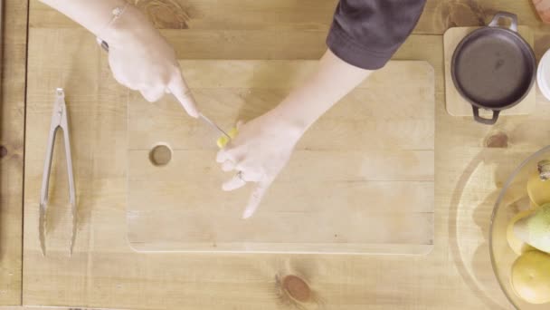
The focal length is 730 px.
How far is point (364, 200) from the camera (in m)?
1.159
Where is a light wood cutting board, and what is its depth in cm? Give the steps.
Position in the image: (317, 180)
Opposite edges: (128, 172), (431, 159)
Apparent size = √((431 − 128)² + (172 − 159)²) = 303 px
Real size ≈ 48.8 cm
Distance = focal length × real size ÷ apparent size = 730 × 48.8 ÷ 303 = 117.6 cm
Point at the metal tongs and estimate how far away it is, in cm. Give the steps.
Position in the image: (47, 168)
Opposite edges: (43, 255), (60, 88)
Apparent size = √((60 − 43)² + (255 − 88)²) = 168 px
Real size ≈ 27.2 cm
Distance = focal length × real size ÷ apparent size = 730 × 27.2 ÷ 168 = 118.2 cm
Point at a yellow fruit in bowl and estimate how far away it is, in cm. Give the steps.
Position in the image: (514, 238)
Opposite edges: (517, 254), (519, 212)
Apparent size = √((519 − 517)² + (254 − 212)²) = 42 px
Real size ≈ 6.4 cm
Distance = focal length × real size ÷ apparent size = 730 × 6.4 ÷ 42 = 111.2 cm
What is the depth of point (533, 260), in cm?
108.4
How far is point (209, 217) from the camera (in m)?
1.163
